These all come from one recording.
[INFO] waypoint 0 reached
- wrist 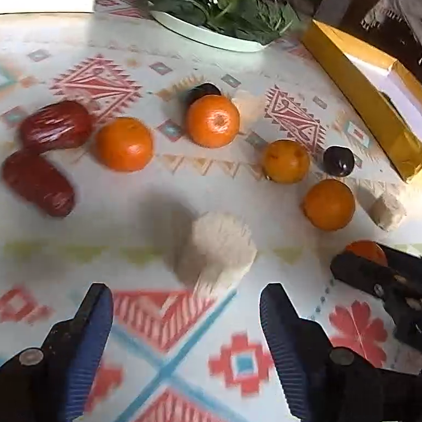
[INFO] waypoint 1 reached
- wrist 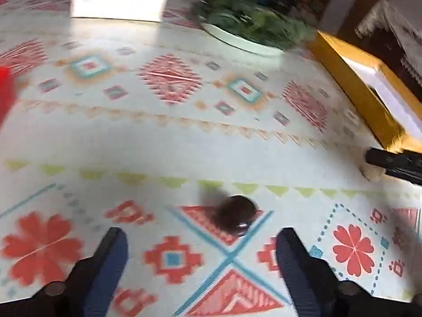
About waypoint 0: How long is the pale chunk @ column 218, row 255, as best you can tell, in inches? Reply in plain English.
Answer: Probably 1.7 in.
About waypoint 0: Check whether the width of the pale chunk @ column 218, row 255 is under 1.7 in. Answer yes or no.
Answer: Yes.
